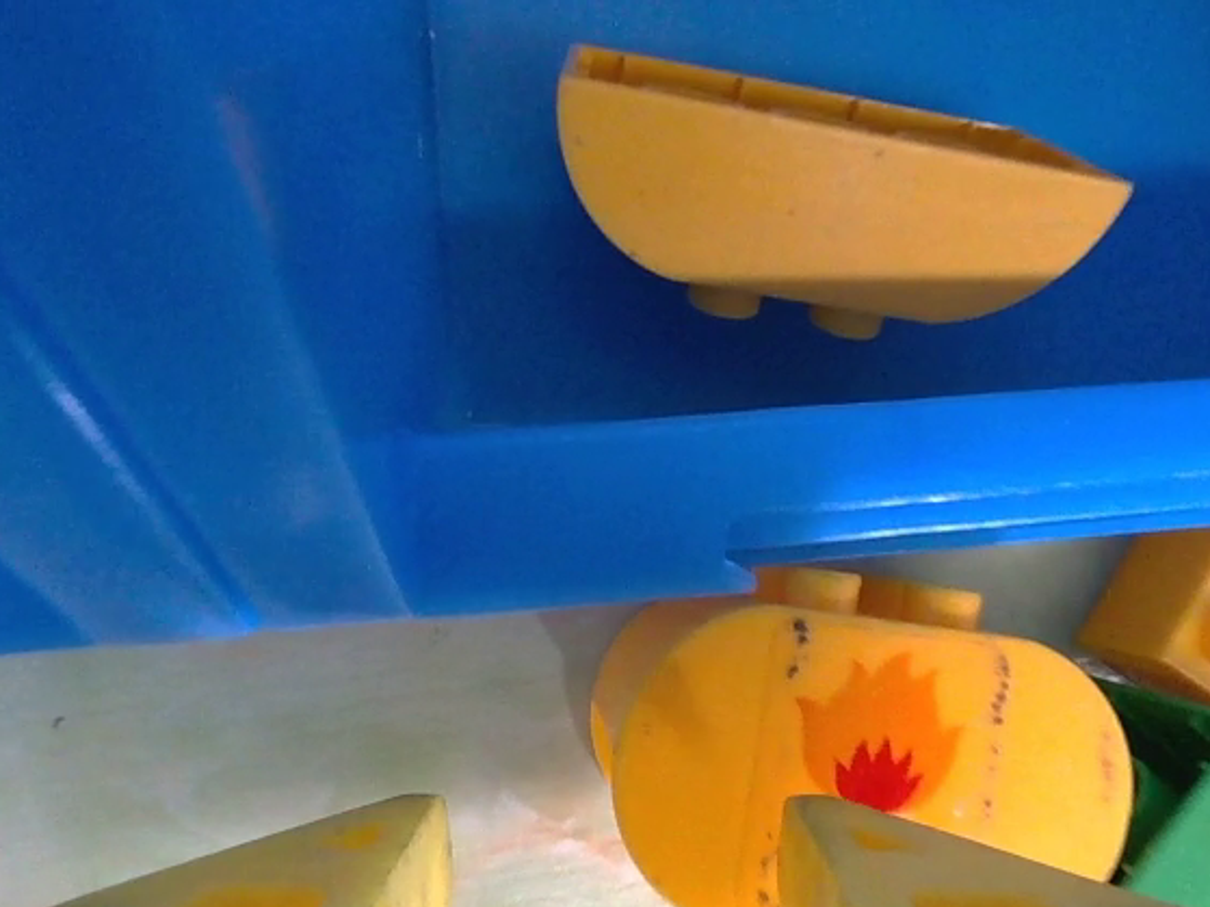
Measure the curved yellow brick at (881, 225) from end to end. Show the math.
Physical size ≈ 5.9 cm
Endpoints: (564, 162), (1074, 264)
Size in the image = √((1074 − 564)² + (264 − 162)²) = 520 px
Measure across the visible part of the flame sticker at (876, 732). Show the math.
Physical size ≈ 1.7 cm
Endpoints: (850, 677), (912, 806)
Size in the image = √((912 − 850)² + (806 − 677)²) = 143 px
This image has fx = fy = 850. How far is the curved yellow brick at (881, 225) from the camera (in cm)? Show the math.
Depth = focal length × physical size ÷ size in the image = 850 × 5.9 ÷ 520 = 9.6 cm
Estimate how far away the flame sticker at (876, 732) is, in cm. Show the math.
Depth = focal length × physical size ÷ size in the image = 850 × 1.7 ÷ 143 = 10.1 cm
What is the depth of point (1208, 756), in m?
0.11
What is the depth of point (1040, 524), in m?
0.08
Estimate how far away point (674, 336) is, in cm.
12.3
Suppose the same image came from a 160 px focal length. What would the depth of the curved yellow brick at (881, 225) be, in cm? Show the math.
Depth = focal length × physical size ÷ size in the image = 160 × 5.9 ÷ 520 = 1.8 cm
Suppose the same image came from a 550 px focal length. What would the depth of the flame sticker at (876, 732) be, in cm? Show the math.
Depth = focal length × physical size ÷ size in the image = 550 × 1.7 ÷ 143 = 6.5 cm
